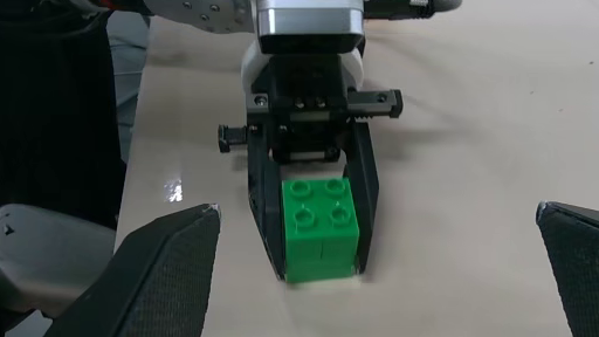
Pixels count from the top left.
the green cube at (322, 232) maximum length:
1.7 inches
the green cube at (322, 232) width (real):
1.2 inches
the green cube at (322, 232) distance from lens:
7.3 inches
